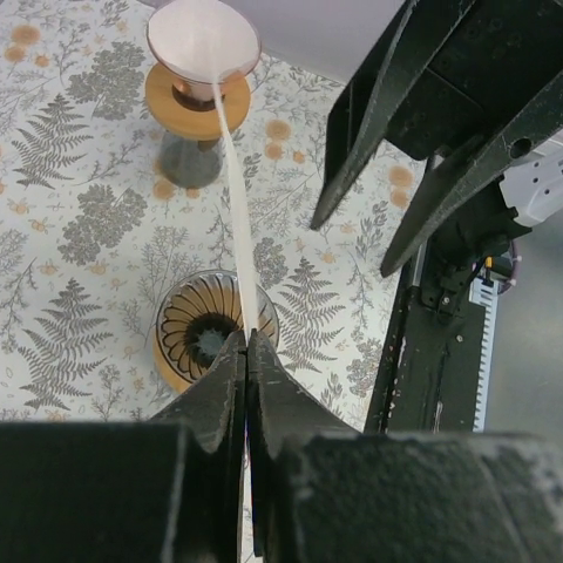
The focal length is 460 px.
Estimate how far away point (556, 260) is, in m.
0.703
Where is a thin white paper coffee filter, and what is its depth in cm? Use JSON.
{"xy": [184, 28], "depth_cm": 45.5}
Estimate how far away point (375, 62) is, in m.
0.224
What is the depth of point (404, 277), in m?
0.651
